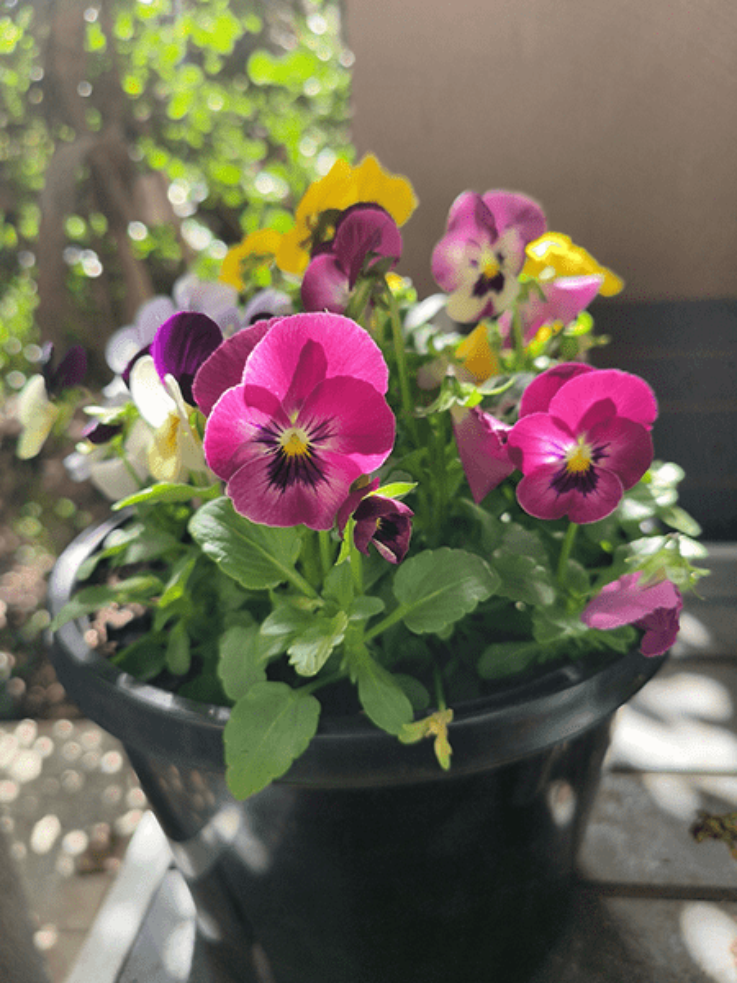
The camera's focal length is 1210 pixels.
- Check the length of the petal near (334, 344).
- About 3.5 centimeters
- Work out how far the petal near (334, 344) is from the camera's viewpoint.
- About 32.6 centimeters
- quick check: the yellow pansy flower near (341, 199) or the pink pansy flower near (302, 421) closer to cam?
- The pink pansy flower
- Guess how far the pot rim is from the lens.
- About 35.9 centimeters
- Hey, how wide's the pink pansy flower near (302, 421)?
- About 6.0 centimeters
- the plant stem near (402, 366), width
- About 0.3 centimeters
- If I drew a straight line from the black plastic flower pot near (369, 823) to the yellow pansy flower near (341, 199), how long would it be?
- About 20.5 centimeters
